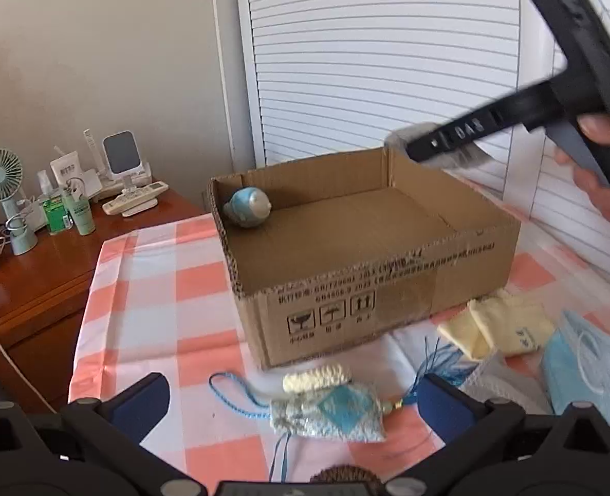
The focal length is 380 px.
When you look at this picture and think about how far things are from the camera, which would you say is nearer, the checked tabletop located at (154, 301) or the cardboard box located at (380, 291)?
cardboard box

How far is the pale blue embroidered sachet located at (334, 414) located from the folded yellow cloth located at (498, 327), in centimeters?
16.9

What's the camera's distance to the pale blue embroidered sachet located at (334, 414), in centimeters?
23.1

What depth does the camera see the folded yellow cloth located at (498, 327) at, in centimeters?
29.7

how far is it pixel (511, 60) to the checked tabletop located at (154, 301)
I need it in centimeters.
57.6

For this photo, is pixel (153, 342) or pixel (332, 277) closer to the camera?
pixel (332, 277)

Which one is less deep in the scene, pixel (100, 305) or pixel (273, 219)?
pixel (100, 305)

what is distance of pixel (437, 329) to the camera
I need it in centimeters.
31.5

